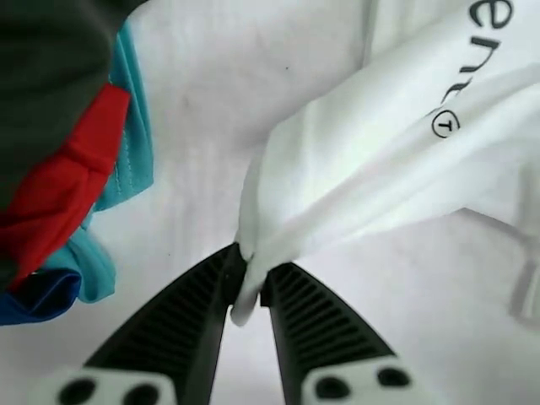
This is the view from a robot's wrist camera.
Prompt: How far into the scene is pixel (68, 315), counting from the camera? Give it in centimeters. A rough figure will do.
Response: ~20 centimeters

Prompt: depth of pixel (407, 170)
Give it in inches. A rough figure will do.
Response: ~6 inches

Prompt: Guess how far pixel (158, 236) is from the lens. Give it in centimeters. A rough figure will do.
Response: ~19 centimeters

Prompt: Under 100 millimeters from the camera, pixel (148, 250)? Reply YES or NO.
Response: NO

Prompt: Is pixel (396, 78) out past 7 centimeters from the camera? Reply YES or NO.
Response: YES

